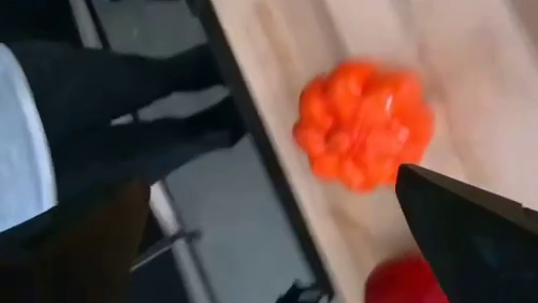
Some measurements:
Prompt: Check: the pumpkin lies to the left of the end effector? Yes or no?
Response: no

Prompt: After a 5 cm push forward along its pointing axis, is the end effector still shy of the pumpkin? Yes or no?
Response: yes

